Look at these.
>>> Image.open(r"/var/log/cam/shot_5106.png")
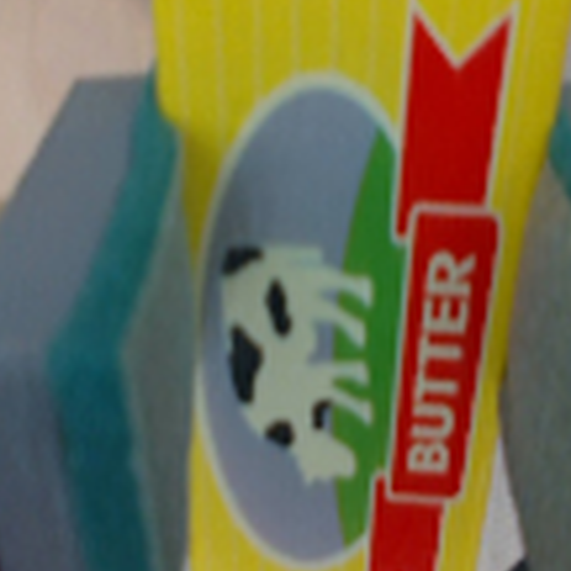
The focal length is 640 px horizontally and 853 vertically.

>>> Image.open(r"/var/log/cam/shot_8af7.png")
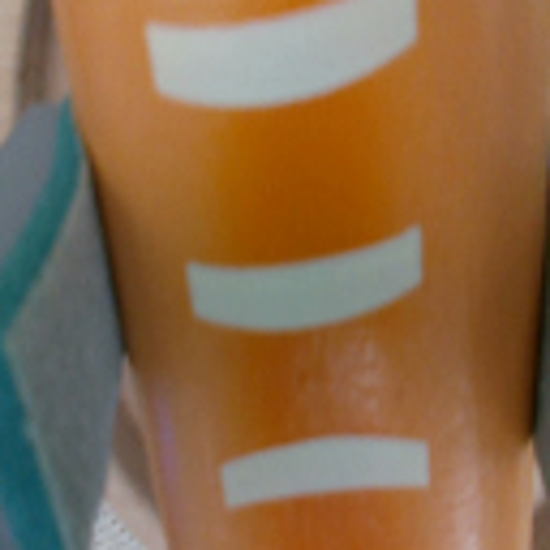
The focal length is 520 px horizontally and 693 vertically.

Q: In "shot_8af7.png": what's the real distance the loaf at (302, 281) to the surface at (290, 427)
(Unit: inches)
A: 0.6 inches
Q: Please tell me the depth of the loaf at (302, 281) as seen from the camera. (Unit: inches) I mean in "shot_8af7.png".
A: 2.2 inches
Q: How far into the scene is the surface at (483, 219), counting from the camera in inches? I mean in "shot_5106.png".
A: 3.1 inches
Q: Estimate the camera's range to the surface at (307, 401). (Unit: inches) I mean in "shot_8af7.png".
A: 2.4 inches
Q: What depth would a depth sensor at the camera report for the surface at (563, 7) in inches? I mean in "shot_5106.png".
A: 2.7 inches
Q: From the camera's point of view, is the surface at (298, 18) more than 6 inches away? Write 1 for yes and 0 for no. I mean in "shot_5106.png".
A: 0
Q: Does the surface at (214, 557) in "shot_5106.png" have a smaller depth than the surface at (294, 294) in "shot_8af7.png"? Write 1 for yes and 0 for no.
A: 0
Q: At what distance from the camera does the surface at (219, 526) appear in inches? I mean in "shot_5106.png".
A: 3.7 inches
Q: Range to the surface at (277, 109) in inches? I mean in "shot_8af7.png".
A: 2.0 inches
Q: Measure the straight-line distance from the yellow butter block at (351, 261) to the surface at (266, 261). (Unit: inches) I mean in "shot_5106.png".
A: 0.4 inches
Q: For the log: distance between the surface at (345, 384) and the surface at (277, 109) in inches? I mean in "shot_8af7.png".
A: 1.0 inches
